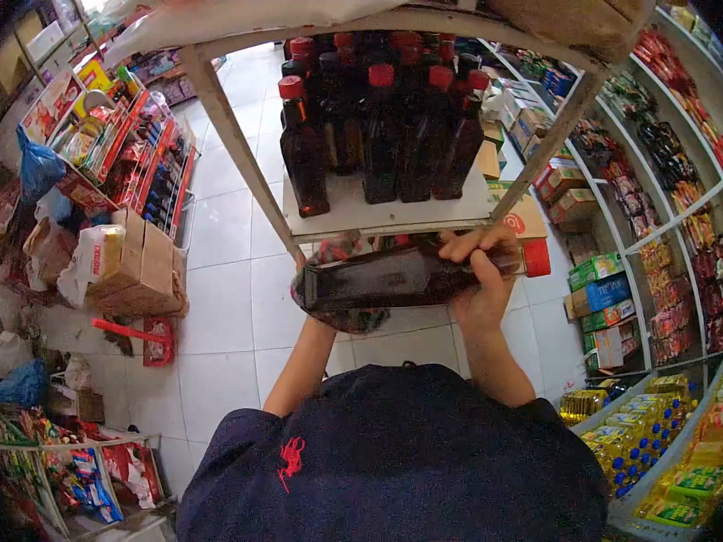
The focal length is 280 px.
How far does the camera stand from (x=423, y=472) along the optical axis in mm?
295

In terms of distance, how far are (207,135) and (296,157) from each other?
7.295 feet

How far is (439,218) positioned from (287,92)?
0.37 meters

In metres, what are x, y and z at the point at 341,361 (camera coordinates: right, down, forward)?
(-0.091, 0.415, 1.223)

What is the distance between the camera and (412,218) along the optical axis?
1.716ft

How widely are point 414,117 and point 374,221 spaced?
22.0cm

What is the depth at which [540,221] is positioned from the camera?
727mm

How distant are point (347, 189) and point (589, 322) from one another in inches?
58.94

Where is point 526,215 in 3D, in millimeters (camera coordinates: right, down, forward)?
(507, -173, 733)

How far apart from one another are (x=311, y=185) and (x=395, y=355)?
103.0 cm

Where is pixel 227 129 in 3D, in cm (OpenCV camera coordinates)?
(-13.8, -14.6, 23.5)

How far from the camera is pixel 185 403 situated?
1153mm

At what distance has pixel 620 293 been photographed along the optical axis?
100.2cm

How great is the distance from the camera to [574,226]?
4.246 feet

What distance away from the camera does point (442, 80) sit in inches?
11.73

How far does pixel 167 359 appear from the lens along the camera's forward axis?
1.19 meters

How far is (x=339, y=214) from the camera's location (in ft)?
1.69
